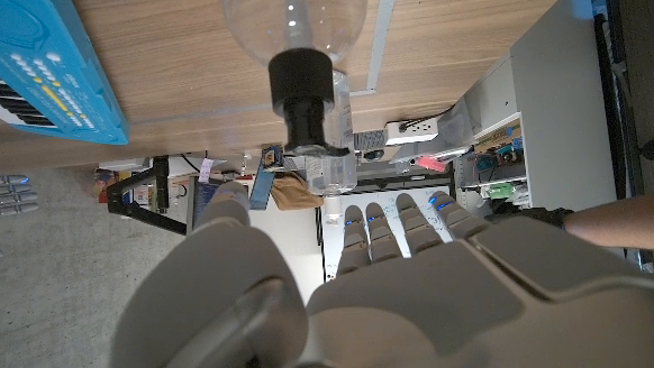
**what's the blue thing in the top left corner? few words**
a toy keyboard

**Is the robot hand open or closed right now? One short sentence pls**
The hand is open, with its fingers extended.

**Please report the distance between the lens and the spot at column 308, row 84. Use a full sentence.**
From the lens, the spot at column 308, row 84 is about 0.12 m away.

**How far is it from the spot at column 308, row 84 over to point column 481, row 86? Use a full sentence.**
From the spot at column 308, row 84 to point column 481, row 86 it is 2.02 m.

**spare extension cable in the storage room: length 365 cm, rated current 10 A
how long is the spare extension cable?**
365 cm

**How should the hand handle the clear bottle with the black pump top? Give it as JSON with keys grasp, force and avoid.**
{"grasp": "wrap fingers around the clear body", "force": "gentle to moderate", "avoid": "pressing the pump head"}

